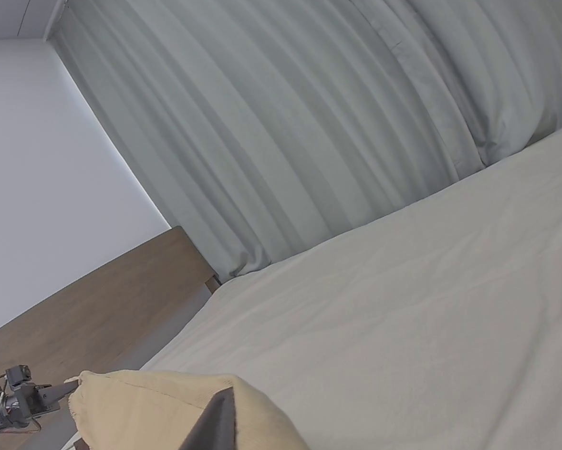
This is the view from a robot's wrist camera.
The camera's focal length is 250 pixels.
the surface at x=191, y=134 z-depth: 122.4cm
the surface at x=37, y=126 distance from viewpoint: 100.6cm
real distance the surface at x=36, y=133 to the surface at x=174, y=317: 136.9cm
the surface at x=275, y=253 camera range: 134.3cm
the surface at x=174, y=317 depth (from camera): 114.5cm
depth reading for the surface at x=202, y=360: 67.2cm
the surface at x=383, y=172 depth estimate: 102.9cm
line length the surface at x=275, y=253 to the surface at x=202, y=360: 75.3cm
